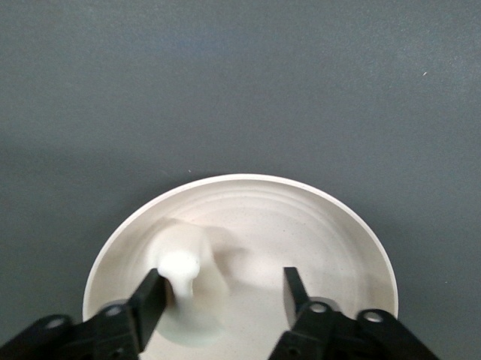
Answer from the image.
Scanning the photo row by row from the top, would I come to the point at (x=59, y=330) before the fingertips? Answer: nope
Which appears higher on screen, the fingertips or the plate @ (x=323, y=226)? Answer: the plate @ (x=323, y=226)
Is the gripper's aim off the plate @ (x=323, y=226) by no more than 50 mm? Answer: nope
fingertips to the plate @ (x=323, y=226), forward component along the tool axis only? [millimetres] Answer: 21 mm
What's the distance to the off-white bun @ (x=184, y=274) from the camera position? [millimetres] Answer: 142 mm
